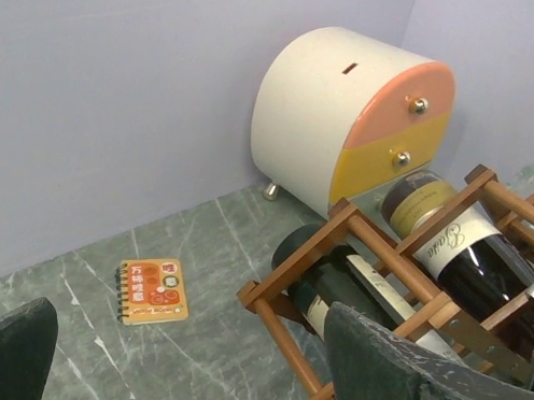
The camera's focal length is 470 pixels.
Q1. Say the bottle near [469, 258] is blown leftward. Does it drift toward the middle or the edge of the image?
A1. The middle

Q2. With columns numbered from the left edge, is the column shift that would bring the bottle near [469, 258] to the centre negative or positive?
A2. Negative

